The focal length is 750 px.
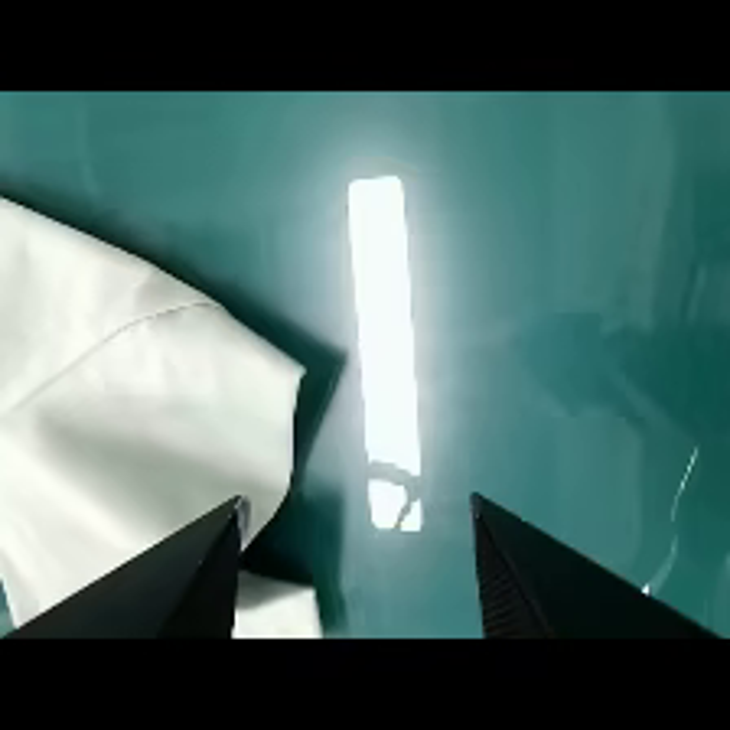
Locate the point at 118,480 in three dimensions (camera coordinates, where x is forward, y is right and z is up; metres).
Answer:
(0.295, -0.078, -0.030)

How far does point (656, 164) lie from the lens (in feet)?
0.77

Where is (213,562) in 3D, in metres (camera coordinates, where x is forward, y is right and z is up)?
(0.138, -0.019, -0.029)

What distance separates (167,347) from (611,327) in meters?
0.16

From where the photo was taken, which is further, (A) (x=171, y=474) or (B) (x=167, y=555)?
(A) (x=171, y=474)

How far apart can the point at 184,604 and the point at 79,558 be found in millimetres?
203

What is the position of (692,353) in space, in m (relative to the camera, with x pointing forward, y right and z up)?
(0.245, 0.123, 0.017)

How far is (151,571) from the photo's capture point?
125mm

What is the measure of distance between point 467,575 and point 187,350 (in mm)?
141

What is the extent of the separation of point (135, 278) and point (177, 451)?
6.9cm

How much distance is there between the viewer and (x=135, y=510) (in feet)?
0.96

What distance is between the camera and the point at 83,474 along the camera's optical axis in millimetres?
299

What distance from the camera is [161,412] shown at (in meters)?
0.30

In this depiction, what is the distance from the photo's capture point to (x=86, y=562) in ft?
1.01

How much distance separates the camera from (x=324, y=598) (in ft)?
1.05

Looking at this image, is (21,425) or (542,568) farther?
(21,425)

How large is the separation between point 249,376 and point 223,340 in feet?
0.06

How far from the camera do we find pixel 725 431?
0.25 metres

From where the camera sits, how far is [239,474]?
0.29 meters

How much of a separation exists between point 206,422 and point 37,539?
9.7 centimetres
